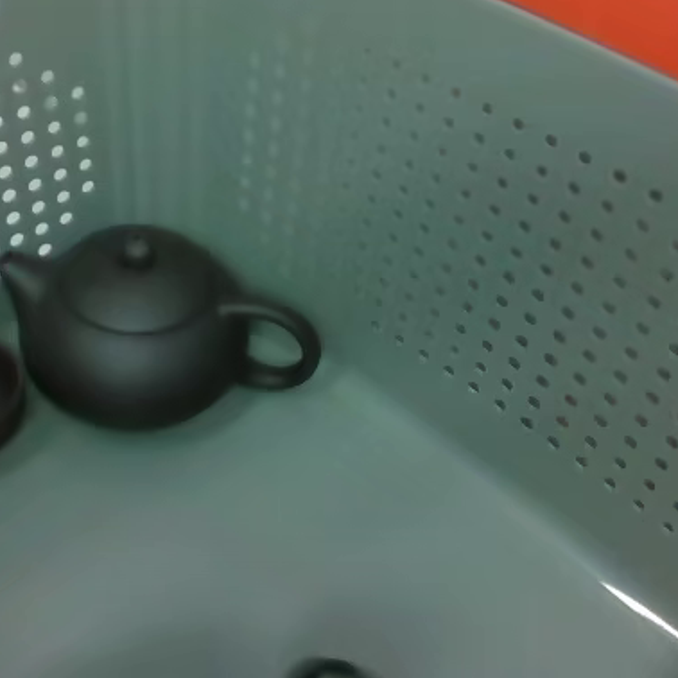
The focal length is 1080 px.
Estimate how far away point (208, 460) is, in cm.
38.9
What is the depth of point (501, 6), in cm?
28.8
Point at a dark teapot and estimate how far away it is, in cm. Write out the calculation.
Location: (131, 321)
Opposite edges: (23, 354), (253, 299)
Size in pixels = sqrt((253 - 23)**2 + (354 - 299)**2) = 236 px
Physical size ~ 8.7 cm
Depth = focal length * physical size / size in pixels = 1080 * 8.7 / 236 = 39.8 cm
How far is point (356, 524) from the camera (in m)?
0.37
